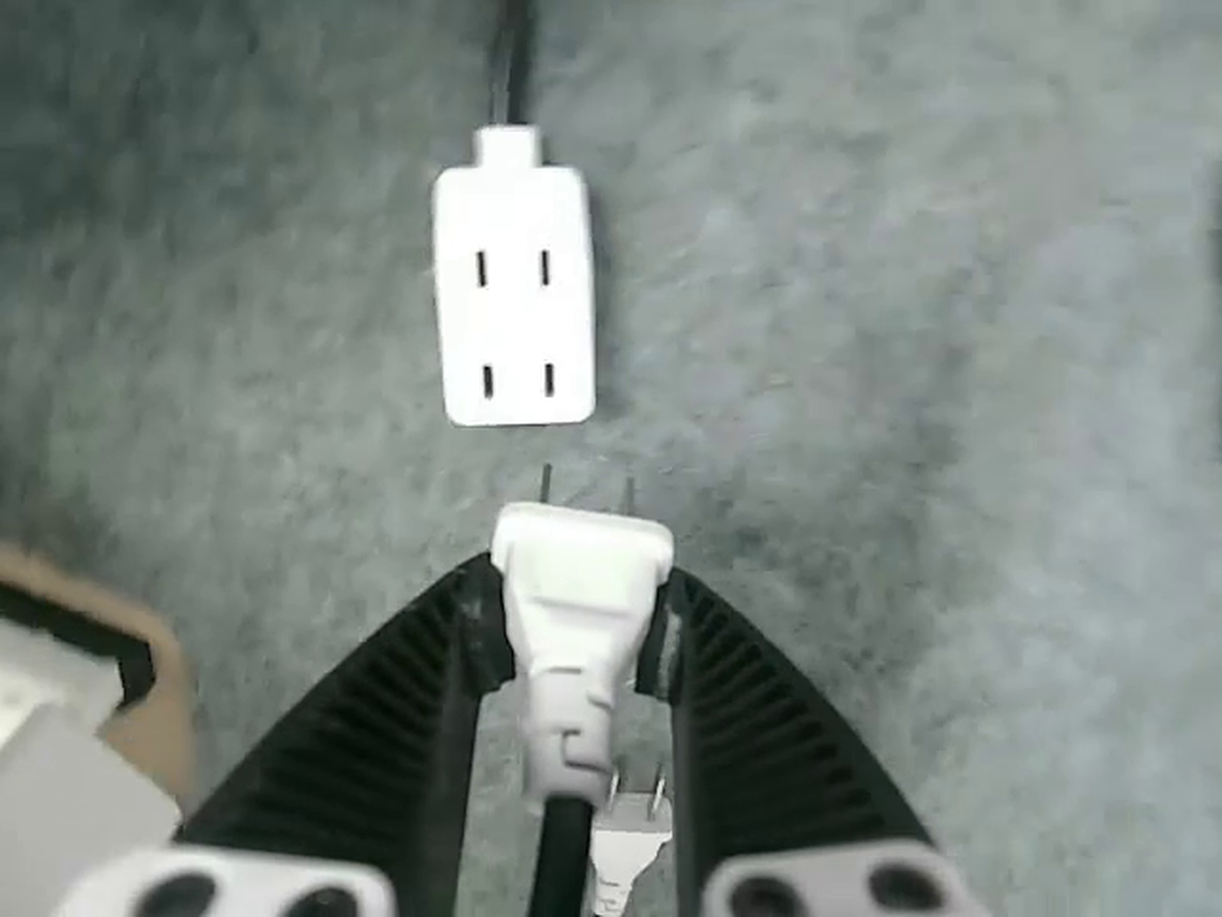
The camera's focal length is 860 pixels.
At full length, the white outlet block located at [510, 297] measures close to 2.3in.
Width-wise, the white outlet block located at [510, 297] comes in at 1.2in.
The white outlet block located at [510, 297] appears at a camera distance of 6.9in.
